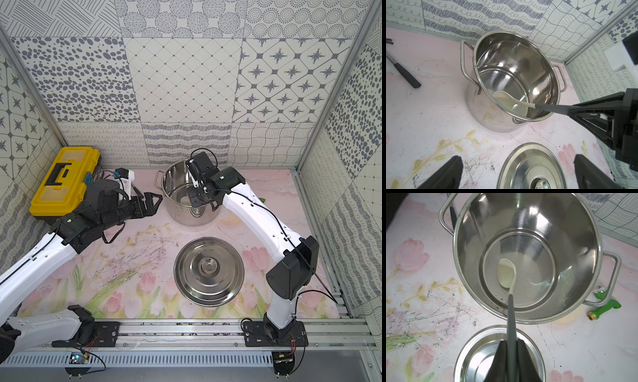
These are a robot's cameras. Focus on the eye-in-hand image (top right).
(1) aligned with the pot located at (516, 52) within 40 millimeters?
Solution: yes
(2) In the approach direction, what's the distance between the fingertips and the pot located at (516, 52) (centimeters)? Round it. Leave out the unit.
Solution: 38
